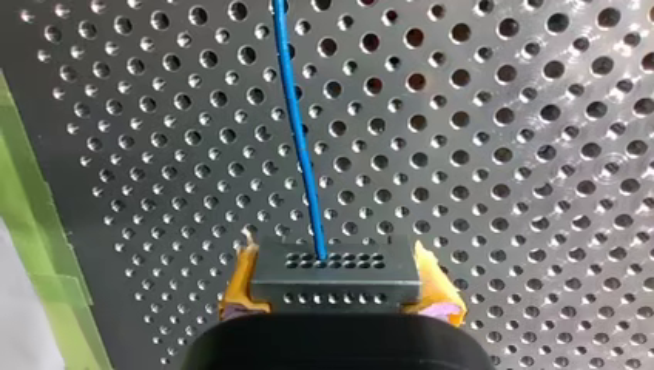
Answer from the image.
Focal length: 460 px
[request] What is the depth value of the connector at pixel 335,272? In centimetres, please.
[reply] 10.9
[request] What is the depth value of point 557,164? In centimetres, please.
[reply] 23.0
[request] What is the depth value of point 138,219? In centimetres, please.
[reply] 28.9
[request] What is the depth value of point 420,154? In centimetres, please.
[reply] 24.1
